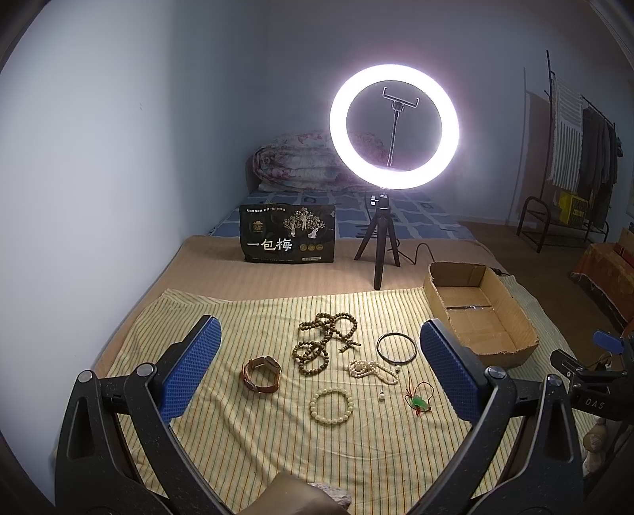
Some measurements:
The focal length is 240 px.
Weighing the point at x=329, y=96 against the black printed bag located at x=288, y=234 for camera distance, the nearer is the black printed bag located at x=288, y=234.
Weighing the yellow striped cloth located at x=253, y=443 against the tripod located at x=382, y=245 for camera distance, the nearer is the yellow striped cloth.
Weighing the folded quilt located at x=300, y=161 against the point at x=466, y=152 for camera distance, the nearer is the folded quilt located at x=300, y=161.
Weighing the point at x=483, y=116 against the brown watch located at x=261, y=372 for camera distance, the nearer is the brown watch located at x=261, y=372.
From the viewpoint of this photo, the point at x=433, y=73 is 132 centimeters away.
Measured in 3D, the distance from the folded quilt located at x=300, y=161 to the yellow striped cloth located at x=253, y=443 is 121 centimeters.
